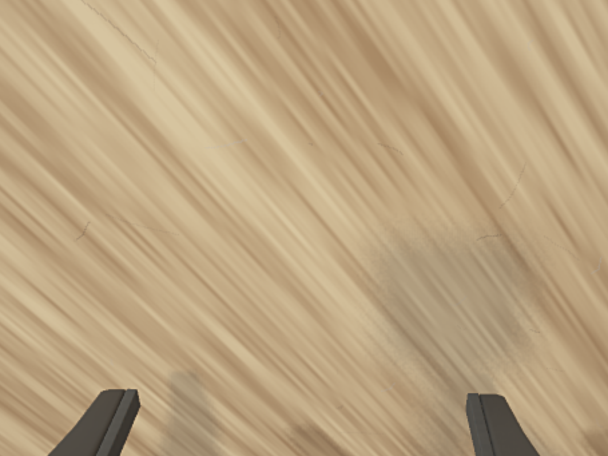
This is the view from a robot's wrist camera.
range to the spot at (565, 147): 0.14 metres
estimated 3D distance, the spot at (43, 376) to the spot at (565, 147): 0.15 metres
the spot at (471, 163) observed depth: 0.14 metres
